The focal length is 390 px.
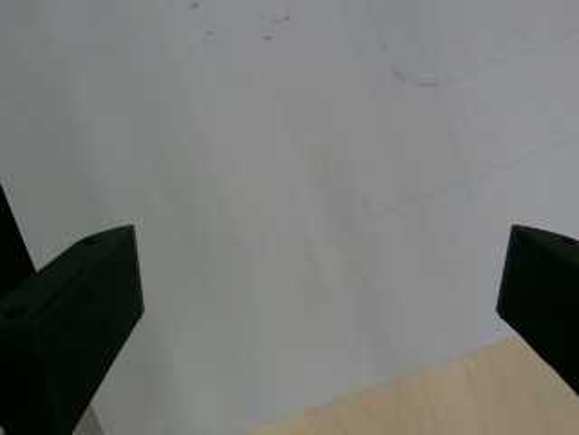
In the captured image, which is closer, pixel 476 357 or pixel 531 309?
pixel 531 309

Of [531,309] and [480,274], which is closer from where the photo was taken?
[531,309]

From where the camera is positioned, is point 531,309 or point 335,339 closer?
point 531,309

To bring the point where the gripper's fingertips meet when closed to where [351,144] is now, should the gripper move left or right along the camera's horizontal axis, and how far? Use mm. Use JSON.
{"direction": "right", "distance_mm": 46}

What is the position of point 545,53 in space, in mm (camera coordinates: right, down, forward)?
(216, -138, 334)

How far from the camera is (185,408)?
34.5 centimetres

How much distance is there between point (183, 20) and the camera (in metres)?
0.33

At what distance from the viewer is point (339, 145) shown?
1.099 feet

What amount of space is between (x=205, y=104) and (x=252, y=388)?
0.25m

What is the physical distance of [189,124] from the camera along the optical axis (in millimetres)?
332

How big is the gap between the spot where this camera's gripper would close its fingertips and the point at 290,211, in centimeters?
22.5

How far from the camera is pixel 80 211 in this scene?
334 mm

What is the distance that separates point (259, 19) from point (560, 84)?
26.0 centimetres

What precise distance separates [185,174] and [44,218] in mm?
128

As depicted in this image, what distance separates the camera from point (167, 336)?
34.1cm

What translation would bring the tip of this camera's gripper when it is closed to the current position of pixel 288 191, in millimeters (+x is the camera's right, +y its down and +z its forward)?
(-7, -29, 224)

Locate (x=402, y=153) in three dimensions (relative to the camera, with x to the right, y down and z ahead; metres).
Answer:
(0.096, -0.055, 0.336)

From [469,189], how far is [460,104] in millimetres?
73

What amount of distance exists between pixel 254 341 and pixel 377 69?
0.26 metres

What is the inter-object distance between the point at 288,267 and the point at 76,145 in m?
0.21

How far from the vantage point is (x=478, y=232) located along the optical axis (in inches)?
13.44

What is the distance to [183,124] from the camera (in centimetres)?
33.2

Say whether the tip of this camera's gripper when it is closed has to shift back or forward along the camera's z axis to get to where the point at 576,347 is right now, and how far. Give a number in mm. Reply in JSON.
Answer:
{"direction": "back", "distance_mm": 34}

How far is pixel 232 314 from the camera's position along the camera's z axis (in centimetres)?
34.1

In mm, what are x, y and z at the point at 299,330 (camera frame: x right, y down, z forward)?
(9, 99, 343)
